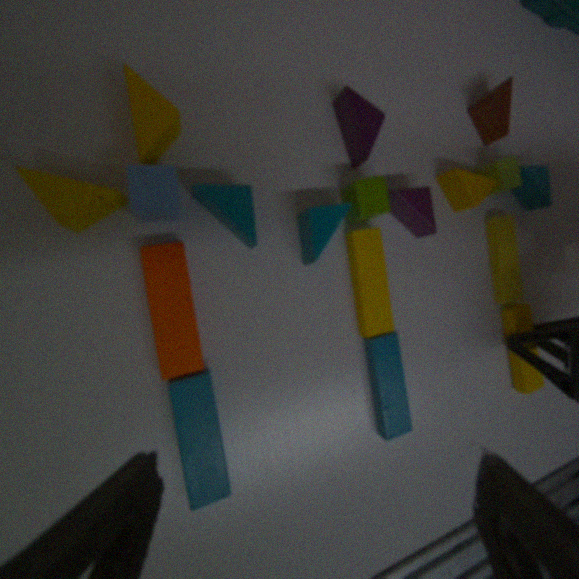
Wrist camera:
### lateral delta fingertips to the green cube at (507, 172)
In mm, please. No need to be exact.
right 193 mm

